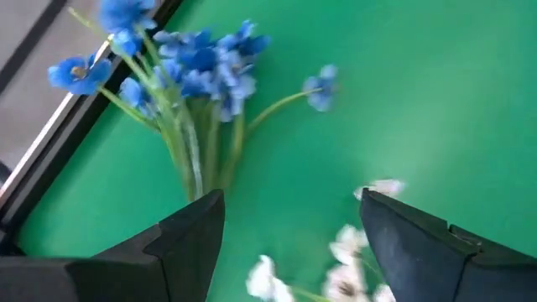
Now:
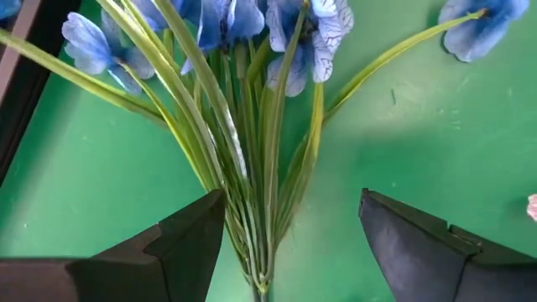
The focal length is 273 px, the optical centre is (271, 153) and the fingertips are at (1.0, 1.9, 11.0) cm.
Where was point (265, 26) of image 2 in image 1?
[211, 89]
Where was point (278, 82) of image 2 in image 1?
[217, 114]
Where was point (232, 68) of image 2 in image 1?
[197, 106]
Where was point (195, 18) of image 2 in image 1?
[181, 83]
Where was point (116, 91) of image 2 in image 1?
[140, 117]
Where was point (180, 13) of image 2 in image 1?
[175, 80]
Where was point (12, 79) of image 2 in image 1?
[89, 108]
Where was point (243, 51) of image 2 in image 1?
[202, 99]
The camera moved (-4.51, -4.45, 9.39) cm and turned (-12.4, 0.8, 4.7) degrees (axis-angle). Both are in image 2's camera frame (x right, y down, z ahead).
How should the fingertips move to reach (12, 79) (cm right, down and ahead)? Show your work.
In image 1: (89, 108)
Lens distortion: small
Corrected for the turn = (89, 108) rotated by (12.4, -0.8, -4.7) degrees = (67, 60)
Parallax in x = 67 − 12 = 55 px
Pixels from centre = 67 − 271 = -204 px
Depth = (focal length × move right − pixels from centre × move ahead) ÷ parallax = (273 × (-4.51) − (-204) × 9.39) ÷ 55 = (-1231.23 − (-1915.56)) ÷ 55 = 684.33 ÷ 55 = 12.4 cm
Right of the camera ≈ -11.9 cm
Down from the camera ≈ -3.5 cm
From the fingertips = (right, down, depth) − fingertips = (-11.9, -3.5, 12.4) − (1.0, 1.9, 11.0) = (-12.9, -5.4, 1.4) cm
Between the fingers? no
